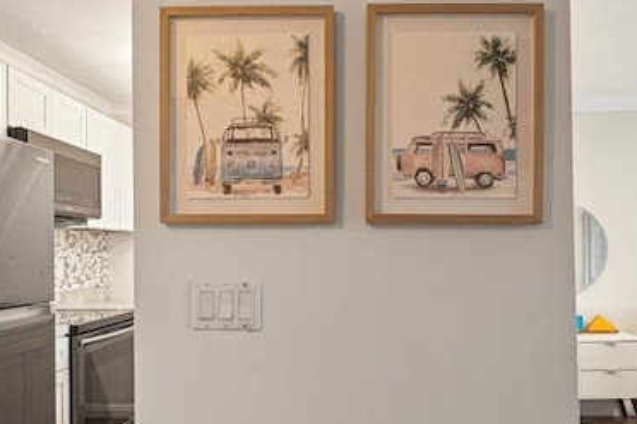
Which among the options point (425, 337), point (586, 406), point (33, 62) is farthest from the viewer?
point (586, 406)

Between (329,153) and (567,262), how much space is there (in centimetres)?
61

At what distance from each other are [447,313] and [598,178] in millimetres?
3978

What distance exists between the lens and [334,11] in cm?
147

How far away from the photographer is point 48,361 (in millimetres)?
2342

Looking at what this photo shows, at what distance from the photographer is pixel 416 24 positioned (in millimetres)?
1449

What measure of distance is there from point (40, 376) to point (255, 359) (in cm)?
126

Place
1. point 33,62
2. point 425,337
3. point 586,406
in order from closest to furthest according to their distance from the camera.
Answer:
point 425,337 < point 33,62 < point 586,406

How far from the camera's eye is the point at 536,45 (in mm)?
1424

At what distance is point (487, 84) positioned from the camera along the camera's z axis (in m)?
1.43

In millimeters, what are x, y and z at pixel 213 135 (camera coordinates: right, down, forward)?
(-239, -171, 1451)

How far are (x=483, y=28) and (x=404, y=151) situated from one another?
0.33 meters

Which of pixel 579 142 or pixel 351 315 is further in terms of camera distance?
pixel 579 142

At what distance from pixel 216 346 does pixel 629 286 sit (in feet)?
14.1

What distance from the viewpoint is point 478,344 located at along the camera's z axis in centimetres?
140

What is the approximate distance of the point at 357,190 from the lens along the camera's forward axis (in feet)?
4.75

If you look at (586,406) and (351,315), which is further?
(586,406)

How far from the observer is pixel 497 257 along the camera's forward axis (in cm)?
142

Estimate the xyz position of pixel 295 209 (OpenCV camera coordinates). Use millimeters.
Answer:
(-52, -4, 1436)

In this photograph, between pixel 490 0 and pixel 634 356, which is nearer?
pixel 490 0

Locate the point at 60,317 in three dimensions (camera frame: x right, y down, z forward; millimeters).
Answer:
(-1344, 556, 3264)

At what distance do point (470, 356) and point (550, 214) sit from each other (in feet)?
1.25

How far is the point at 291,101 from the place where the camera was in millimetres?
1446
